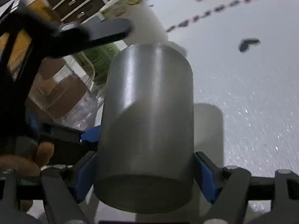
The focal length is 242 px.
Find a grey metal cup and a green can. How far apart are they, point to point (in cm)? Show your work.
Grey metal cup: pixel (145, 129), depth ≈ 11.2 cm
Green can: pixel (99, 59), depth ≈ 37.6 cm
Gap across the image ≈ 10.7 cm
Depth gap = 37.6 - 11.2 = 26.4 cm
Total distance = sqrt(gap across the image^2 + depth gap^2) = sqrt(10.7^2 + 26.4^2) = 28.5 cm
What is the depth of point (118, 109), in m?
0.121
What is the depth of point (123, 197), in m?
0.116
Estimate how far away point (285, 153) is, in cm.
13.1
